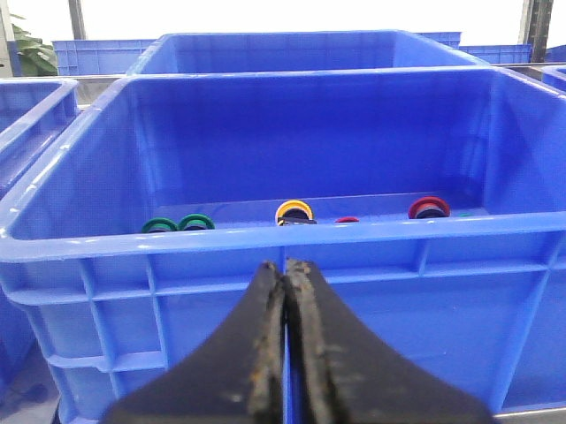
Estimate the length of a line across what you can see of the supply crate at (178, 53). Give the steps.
Physical size ≈ 42.6 cm
Edge pixels: (143, 54), (452, 49)
Apparent size = √((452 − 143)² + (54 − 49)²) = 309 px
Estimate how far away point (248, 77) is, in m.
0.470
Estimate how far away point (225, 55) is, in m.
0.775
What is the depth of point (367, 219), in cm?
50.8
